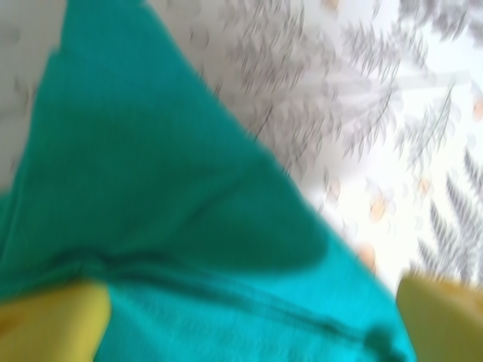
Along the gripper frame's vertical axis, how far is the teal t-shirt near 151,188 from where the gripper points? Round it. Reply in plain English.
Shift 0.03 metres up to line up.
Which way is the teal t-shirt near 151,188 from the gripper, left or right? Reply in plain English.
For the teal t-shirt near 151,188, it's left.
